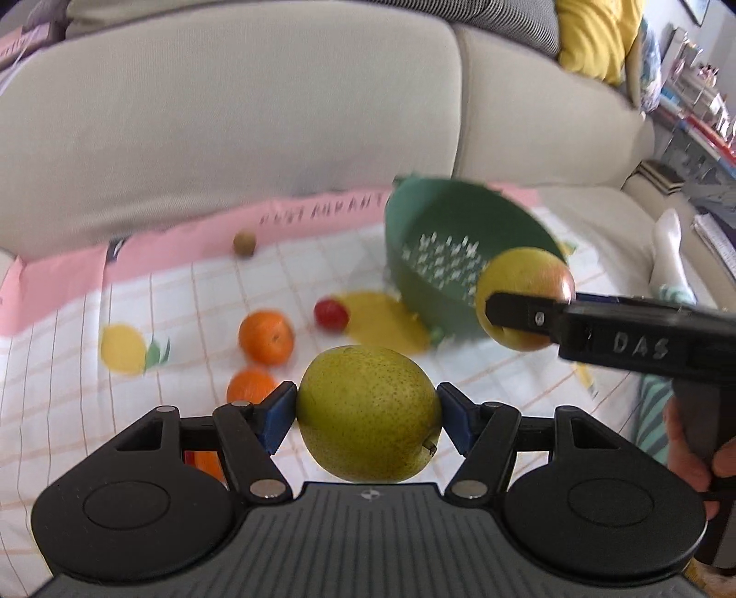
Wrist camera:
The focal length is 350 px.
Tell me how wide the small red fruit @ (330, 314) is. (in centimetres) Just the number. 3.2
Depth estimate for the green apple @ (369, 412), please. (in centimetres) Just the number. 11.5
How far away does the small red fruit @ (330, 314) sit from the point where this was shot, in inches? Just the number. 11.7
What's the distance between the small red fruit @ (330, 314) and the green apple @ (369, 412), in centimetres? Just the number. 18.8
